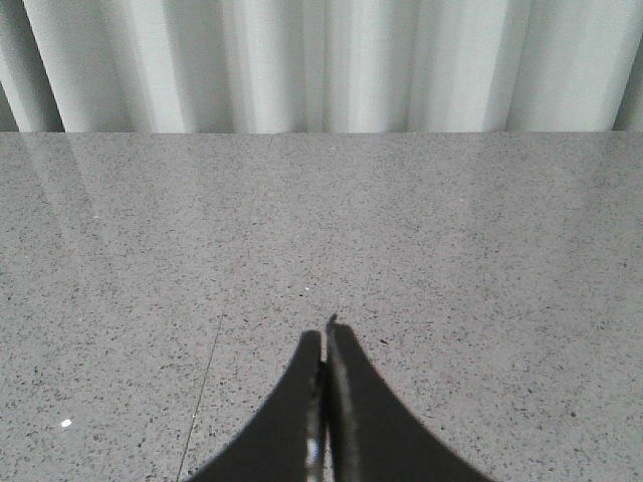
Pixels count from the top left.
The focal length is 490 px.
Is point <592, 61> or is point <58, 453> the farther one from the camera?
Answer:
Point <592, 61>
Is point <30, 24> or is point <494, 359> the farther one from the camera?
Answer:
Point <30, 24>
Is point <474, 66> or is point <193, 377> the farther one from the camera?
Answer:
Point <474, 66>
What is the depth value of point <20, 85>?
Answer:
About 64.1 centimeters
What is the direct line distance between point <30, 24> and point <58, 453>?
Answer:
About 51.6 centimeters
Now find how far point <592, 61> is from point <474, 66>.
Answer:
About 13.9 centimeters
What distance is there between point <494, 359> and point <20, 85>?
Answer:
About 64.6 centimeters
